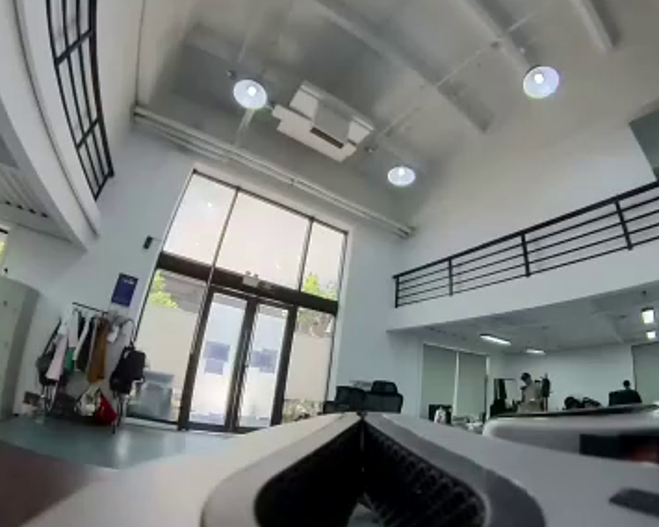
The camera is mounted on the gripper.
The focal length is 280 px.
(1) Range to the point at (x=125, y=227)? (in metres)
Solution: 3.91 m
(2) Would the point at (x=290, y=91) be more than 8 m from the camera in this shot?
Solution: No
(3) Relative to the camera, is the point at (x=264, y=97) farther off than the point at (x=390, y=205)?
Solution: No
